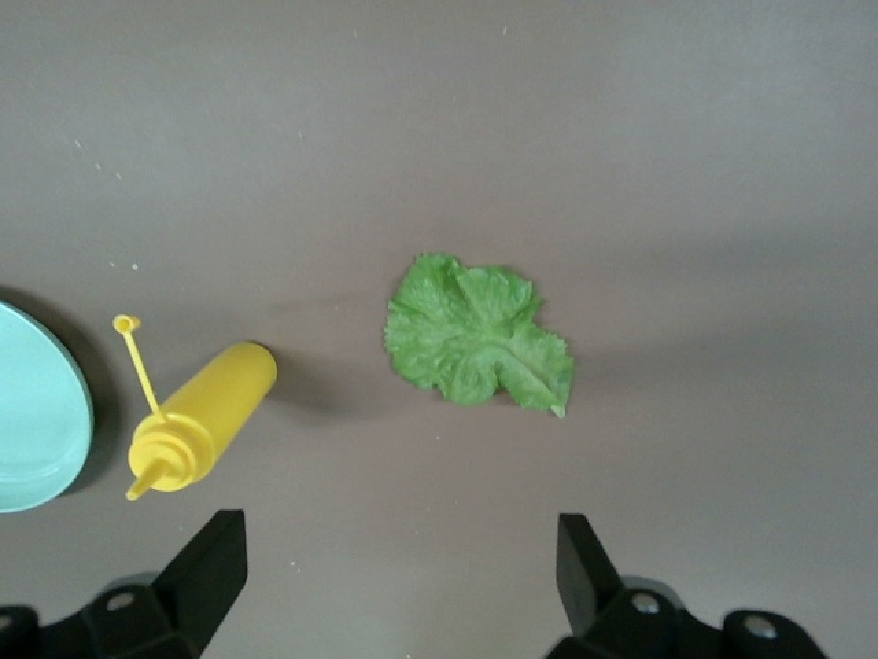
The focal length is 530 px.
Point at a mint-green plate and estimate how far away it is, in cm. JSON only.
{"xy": [47, 422], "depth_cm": 45.2}
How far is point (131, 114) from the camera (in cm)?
38.3
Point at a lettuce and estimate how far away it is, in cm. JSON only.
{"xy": [461, 335], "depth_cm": 41.3}
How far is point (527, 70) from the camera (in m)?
0.369
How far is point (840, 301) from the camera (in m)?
0.411
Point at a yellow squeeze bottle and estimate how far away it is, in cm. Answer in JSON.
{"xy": [181, 440], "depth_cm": 29.1}
